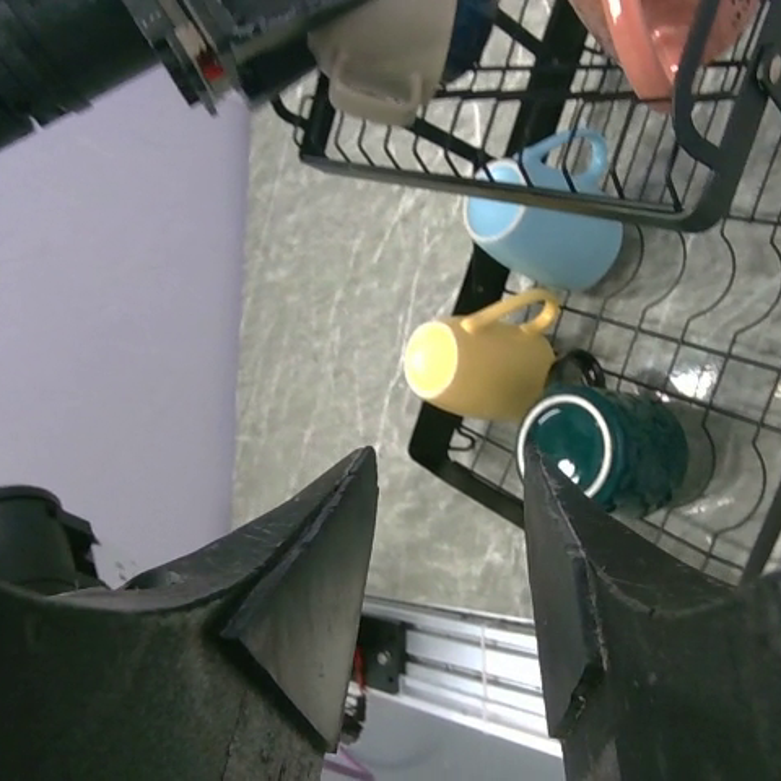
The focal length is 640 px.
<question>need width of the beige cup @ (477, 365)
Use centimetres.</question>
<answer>Approximately 11.6 centimetres.</answer>
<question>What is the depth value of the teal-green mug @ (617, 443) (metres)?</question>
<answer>Roughly 0.375 metres.</answer>
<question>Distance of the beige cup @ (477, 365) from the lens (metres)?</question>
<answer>Its depth is about 0.454 metres.</answer>
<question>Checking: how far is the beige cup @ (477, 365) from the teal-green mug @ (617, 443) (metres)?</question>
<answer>Close to 0.123 metres.</answer>
